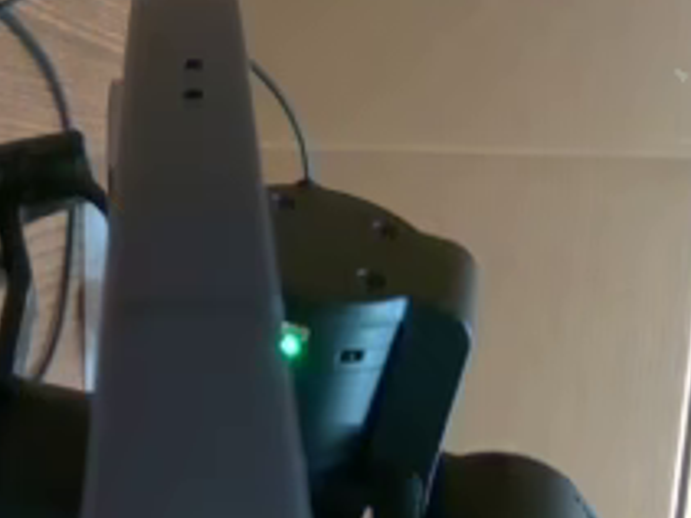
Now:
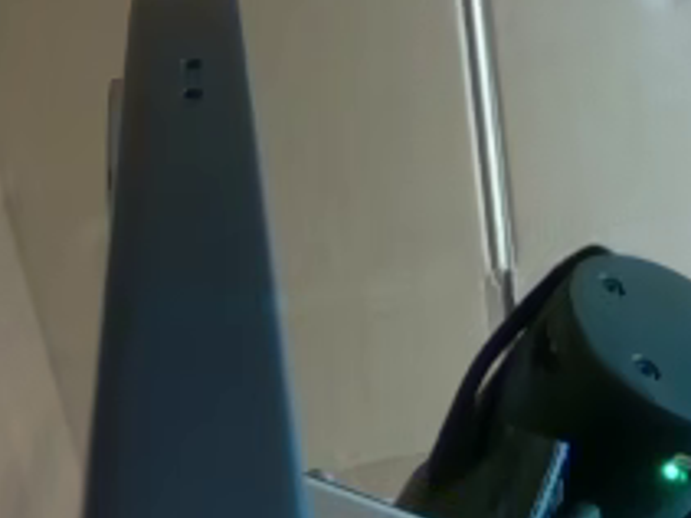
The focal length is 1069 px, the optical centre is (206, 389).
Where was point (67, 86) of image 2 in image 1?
hidden
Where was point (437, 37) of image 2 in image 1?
[668, 340]
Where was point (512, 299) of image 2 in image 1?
out of view
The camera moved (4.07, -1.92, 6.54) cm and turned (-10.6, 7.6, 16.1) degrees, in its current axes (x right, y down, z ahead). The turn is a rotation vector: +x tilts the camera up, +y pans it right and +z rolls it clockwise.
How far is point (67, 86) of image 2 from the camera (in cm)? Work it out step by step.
In image 1: hidden, so can't triangulate
Depth by eye ≈ 94.4 cm
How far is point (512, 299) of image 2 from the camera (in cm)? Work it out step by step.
In image 1: out of view, so can't triangulate
Depth by eye ≈ 99.1 cm
